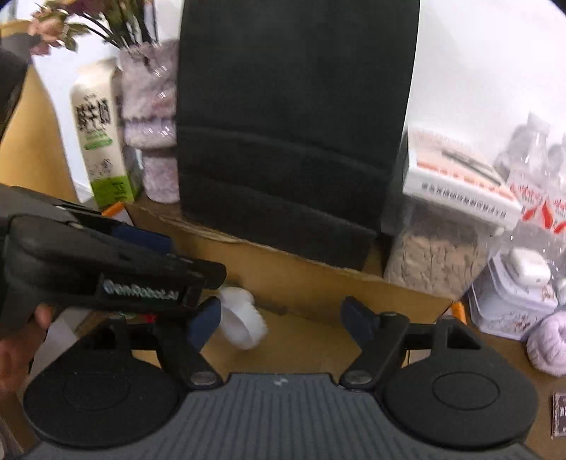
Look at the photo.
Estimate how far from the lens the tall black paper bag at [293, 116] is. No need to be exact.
Approximately 21cm.

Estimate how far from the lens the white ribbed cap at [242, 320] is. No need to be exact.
Approximately 19cm.

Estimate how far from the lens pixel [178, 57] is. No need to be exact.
Approximately 23cm.

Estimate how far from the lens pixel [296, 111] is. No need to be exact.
Approximately 21cm.

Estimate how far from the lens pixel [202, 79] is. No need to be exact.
Approximately 23cm.

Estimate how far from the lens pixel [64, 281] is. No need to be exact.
Approximately 6cm.

